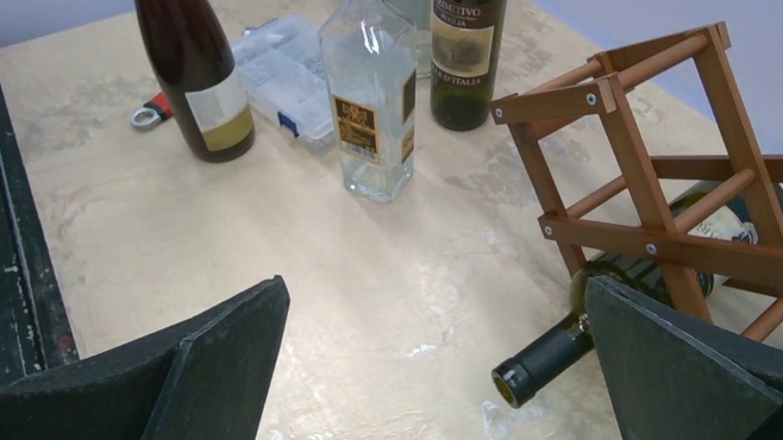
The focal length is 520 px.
<question>Would someone who claims the wine bottle seen at (188, 48) lies right of the image centre be mistaken?</question>
<answer>yes</answer>
<question>If one sentence says the wine bottle seen at (188, 48) is not left of centre and another says the wine bottle seen at (188, 48) is not right of centre, which sentence is wrong, the first or the second?</question>
<answer>the first</answer>
